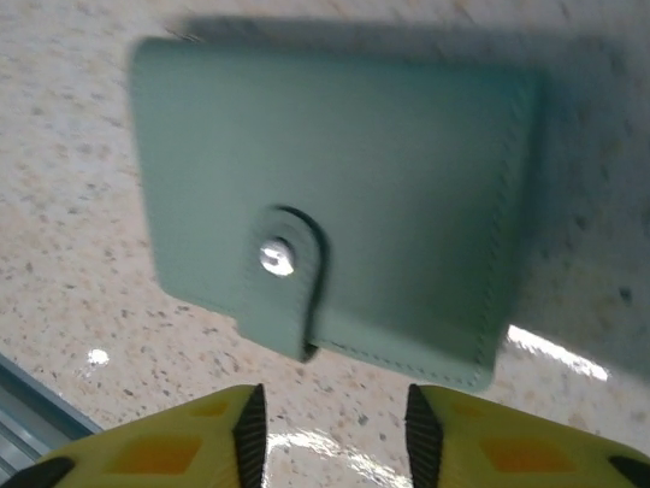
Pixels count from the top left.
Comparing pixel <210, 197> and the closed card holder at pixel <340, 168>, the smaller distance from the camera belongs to the closed card holder at pixel <340, 168>.
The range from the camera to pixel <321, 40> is 11.6 centimetres.
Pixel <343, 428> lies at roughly 14.7 centimetres from the camera.
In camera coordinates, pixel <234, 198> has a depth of 12.2 centimetres.
